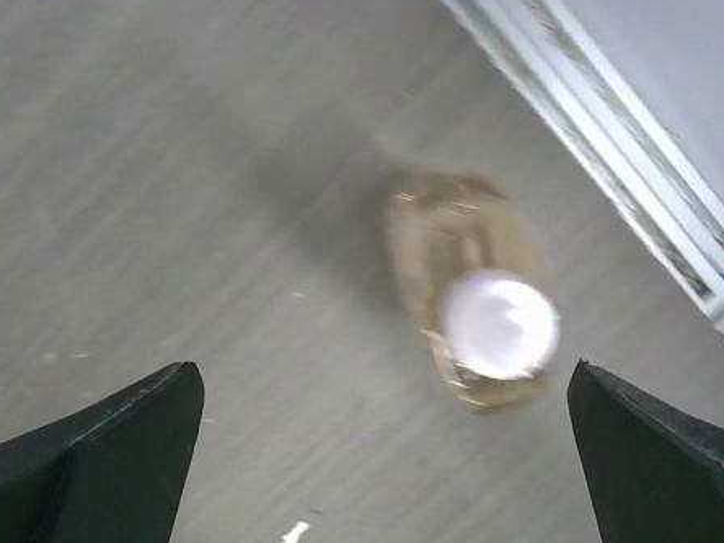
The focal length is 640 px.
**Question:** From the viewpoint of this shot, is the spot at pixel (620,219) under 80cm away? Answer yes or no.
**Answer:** yes

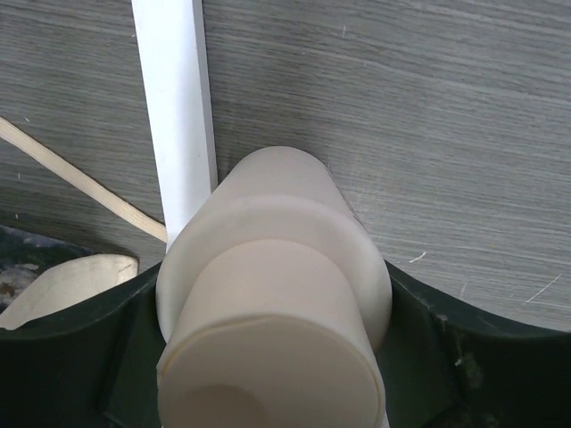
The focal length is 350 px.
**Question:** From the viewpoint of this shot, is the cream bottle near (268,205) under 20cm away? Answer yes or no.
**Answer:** yes

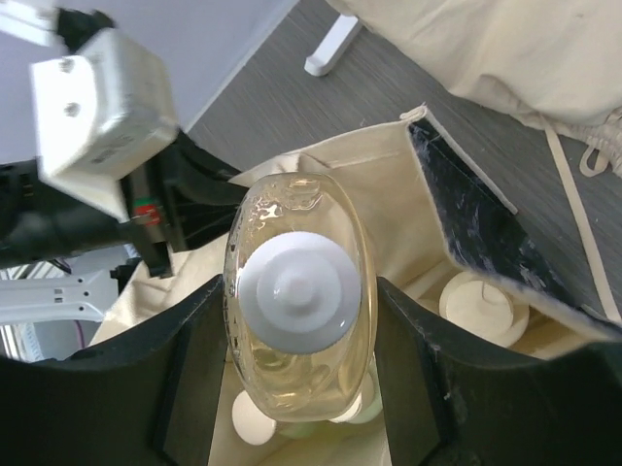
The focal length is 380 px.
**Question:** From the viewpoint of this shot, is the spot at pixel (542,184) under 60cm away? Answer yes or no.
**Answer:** yes

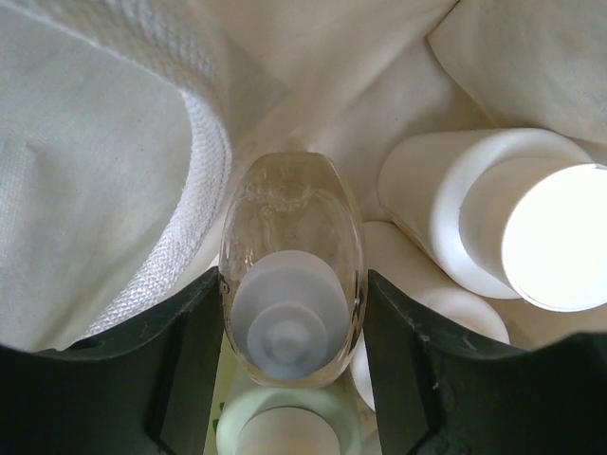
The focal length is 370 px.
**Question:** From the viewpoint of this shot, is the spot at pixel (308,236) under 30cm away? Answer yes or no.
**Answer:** yes

